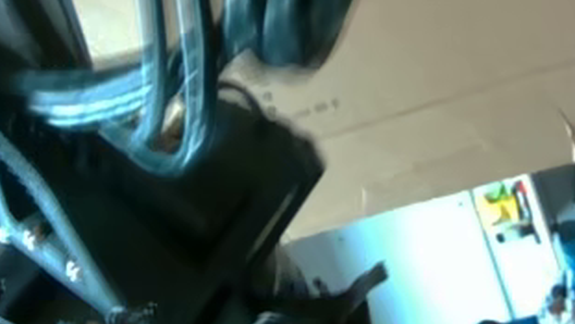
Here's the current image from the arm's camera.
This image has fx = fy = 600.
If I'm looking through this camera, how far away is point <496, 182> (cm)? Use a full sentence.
Point <496, 182> sits 94.7 centimeters from the camera.
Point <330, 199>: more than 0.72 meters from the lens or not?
Yes.
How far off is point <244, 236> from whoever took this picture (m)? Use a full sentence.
Point <244, 236> is at a depth of 0.163 meters.
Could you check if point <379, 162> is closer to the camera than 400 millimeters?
No.
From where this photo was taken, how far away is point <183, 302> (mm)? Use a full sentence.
In camera coordinates, point <183, 302> has a depth of 154 millimeters.
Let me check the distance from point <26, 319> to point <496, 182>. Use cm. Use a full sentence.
The actual distance between point <26, 319> and point <496, 182> is close to 86.9 centimeters.
